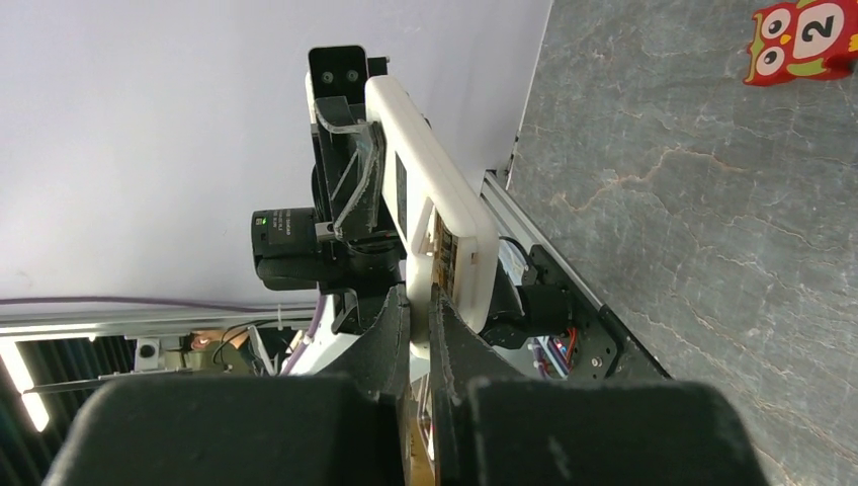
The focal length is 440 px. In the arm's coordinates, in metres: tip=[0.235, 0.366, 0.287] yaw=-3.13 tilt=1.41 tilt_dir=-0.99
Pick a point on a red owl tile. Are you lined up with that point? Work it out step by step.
Red owl tile: pixel (802, 46)
Spot straight below the gripper: right of the picture
Error right in the picture ≈ -0.032 m
Error up in the picture ≈ 0.148 m
Picture right, in the arm's axes = (cos(yaw), sin(yaw)) = (cos(-3.13), sin(-3.13)) = (-1.000, -0.012)
Picture up, in the arm's axes = (-sin(yaw), cos(yaw)) = (0.012, -1.000)
Move = error right × picture right + error up × picture up = -0.032 × (-1.000, -0.012) + 0.148 × (0.012, -1.000) = (0.034, -0.148) m
Goal = tip + move = (0.235, 0.366) + (0.034, -0.148) = (0.269, 0.218) m
Length of the move = √(0.034² + (-0.148)²) = 0.152 m
Lined up (within 0.02 m)? 0.152 ≥ 0.02, so no
